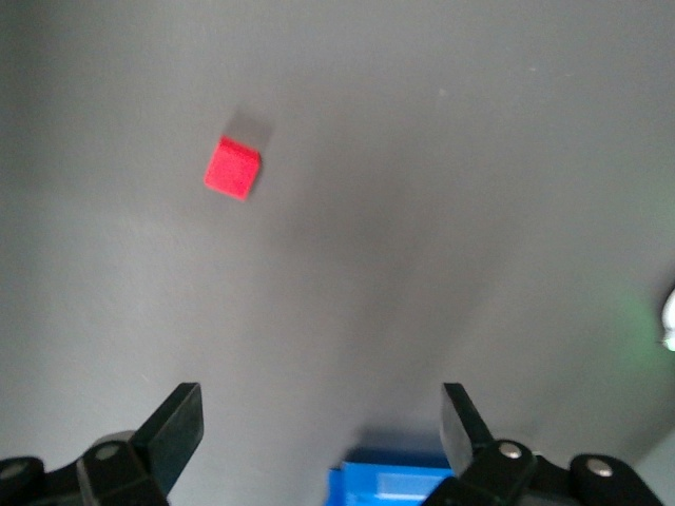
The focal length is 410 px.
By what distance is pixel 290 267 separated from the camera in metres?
0.433

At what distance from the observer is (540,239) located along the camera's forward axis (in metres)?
0.461

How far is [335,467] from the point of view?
62.6 cm

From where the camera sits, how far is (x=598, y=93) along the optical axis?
383mm

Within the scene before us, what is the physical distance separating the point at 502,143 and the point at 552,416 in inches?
18.77

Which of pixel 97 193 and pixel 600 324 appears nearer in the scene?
pixel 97 193

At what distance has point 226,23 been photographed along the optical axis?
31.2cm

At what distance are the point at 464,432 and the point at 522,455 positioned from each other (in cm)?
1.9

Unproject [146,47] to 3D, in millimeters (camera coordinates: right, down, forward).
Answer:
(-150, -160, 313)

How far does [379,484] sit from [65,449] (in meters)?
0.416

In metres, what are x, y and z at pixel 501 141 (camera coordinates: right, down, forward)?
(0.157, -0.110, 0.395)

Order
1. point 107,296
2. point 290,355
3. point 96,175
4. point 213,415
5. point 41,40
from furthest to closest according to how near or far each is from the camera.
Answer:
point 213,415, point 290,355, point 107,296, point 96,175, point 41,40

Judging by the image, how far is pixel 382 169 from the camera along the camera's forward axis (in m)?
0.392

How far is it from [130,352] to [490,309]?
1.410ft

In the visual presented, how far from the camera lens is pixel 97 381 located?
1.558 feet

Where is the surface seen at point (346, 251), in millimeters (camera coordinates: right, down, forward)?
(7, -3, 433)

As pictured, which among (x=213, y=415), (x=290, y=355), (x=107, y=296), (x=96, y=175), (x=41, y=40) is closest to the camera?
(x=41, y=40)

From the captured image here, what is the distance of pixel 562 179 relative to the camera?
426 millimetres

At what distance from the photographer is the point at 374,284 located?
18.12 inches

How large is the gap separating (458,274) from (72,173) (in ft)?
1.309

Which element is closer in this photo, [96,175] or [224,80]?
[224,80]

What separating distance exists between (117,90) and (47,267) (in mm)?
191

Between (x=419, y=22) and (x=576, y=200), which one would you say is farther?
(x=576, y=200)
